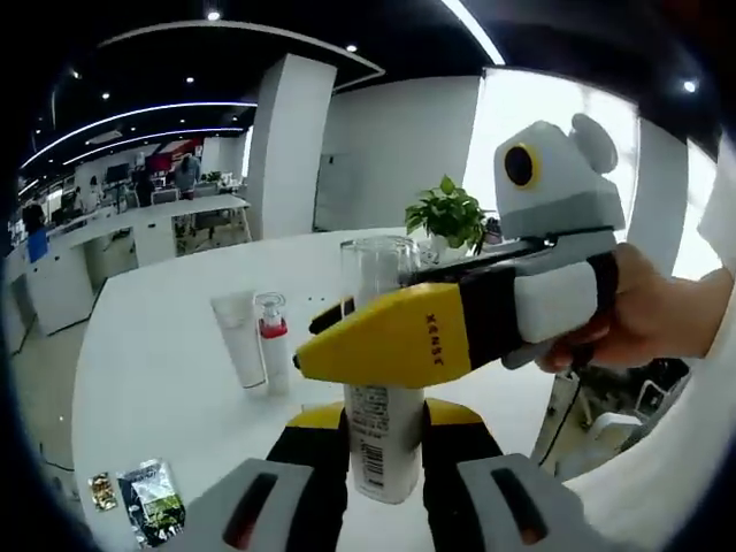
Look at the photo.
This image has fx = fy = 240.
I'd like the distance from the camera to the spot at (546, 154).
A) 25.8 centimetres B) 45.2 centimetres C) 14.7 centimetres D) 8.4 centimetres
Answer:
D)
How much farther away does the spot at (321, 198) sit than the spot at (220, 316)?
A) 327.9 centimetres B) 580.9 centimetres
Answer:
A)
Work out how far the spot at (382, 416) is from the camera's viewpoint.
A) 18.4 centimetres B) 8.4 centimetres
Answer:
B)
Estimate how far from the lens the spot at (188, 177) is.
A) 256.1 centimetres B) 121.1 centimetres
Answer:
A)
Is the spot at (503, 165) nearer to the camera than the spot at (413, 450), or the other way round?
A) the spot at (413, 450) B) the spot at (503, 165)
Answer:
A)
